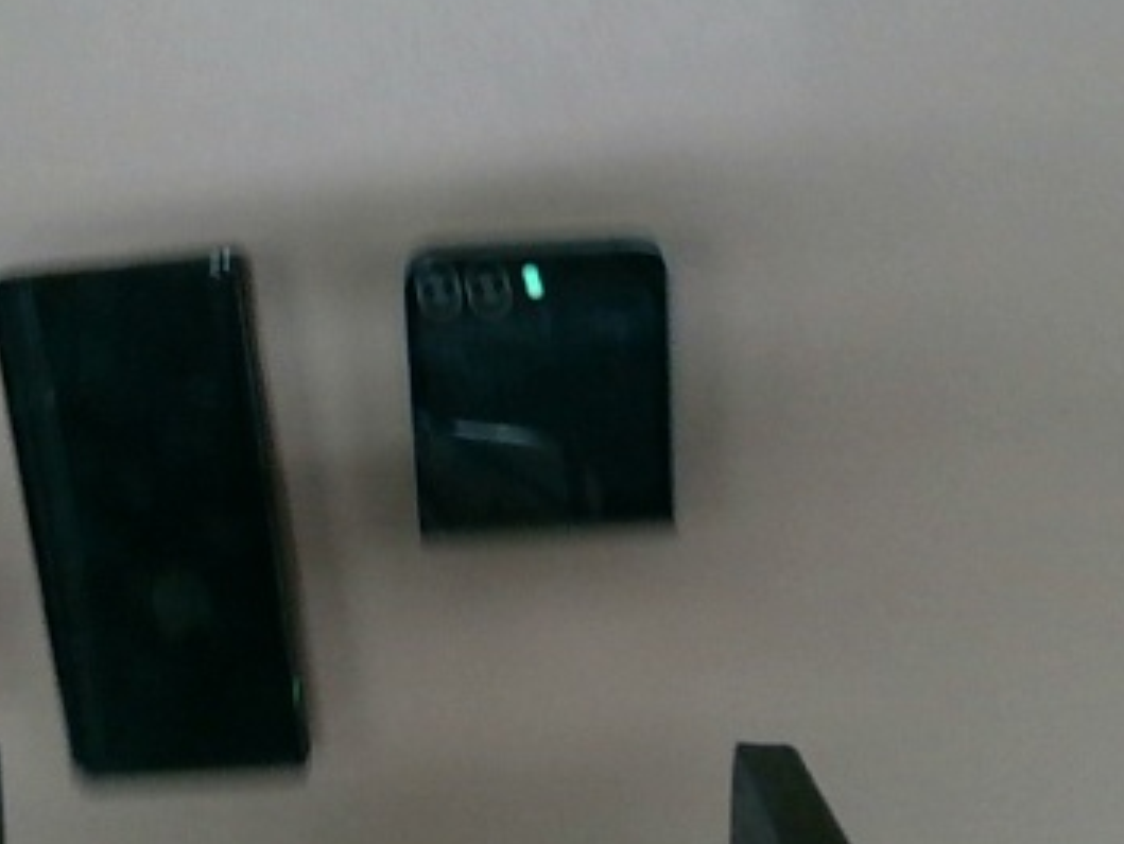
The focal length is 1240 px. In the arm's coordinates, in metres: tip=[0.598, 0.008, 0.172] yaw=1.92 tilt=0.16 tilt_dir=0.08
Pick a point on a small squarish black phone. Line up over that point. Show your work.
Small squarish black phone: pixel (539, 342)
Spot straight below the gripper: (433, 389)
Gap right in the picture ≈ 0.028 m
Gap up in the picture ≈ 0.012 m
Picture right, in the arm's axes = (cos(yaw), sin(yaw)) = (cos(1.92), sin(1.92)) = (-0.342, 0.940)
Picture up, in the arm's axes = (-sin(yaw), cos(yaw)) = (-0.940, -0.342)
Move = gap right × picture right + gap up × picture up = 0.028 × (-0.342, 0.940) + 0.012 × (-0.940, -0.342) = (-0.021, 0.022) m
Target = tip + move = (0.598, 0.008) + (-0.021, 0.022) = (0.577, 0.030) m
Length of the move = √((-0.021)² + 0.022²) = 0.030 m
Lined up before the move (within 0.02 m)? 0.030 ≥ 0.02, so no
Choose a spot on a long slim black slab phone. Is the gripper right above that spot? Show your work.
Long slim black slab phone: pixel (135, 390)
Spot straight below the gripper: (433, 389)
Gap right in the picture ≈ -0.083 m
Gap up in the picture ≈ -0.002 m
Picture right, in the arm's axes = (cos(yaw), sin(yaw)) = (cos(1.92), sin(1.92)) = (-0.342, 0.940)
Picture up, in the arm's axes = (-sin(yaw), cos(yaw)) = (-0.940, -0.342)
Move = gap right × picture right + gap up × picture up = -0.083 × (-0.342, 0.940) + (-0.002) × (-0.940, -0.342) = (0.030, -0.077) m
Target = tip + move = (0.598, 0.008) + (0.030, -0.077) = (0.628, -0.069) m
Length of the move = √(0.030² + (-0.077)²) = 0.083 m
Lined up (within 0.02 m)? 0.083 ≥ 0.02, so no
